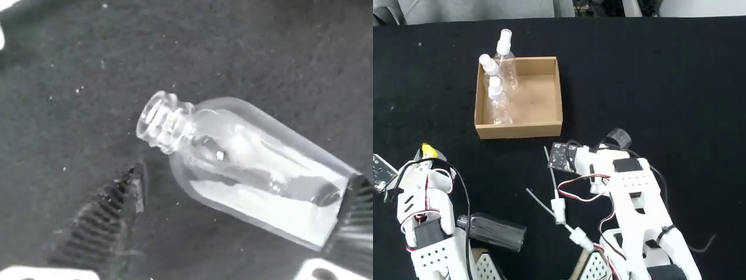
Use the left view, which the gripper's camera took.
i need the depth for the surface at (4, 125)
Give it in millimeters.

Approximately 116 mm.

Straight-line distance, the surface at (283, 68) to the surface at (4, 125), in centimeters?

Approximately 11.7 cm.

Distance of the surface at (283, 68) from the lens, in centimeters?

Approximately 13.7 cm.

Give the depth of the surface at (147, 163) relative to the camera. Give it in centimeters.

Approximately 13.7 cm.

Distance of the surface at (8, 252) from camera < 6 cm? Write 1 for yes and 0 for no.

0

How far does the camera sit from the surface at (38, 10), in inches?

Approximately 4.1 in.

